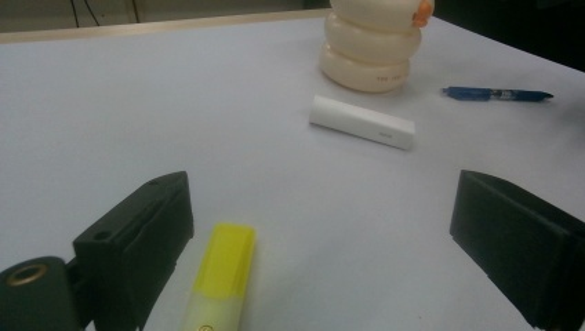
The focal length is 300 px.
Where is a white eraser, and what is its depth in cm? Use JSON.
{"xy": [387, 128], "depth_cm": 24.8}
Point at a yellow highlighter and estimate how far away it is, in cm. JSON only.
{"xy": [215, 301], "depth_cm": 13.3}
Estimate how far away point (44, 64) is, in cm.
28.9
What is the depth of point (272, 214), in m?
0.190
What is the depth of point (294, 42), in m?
0.409
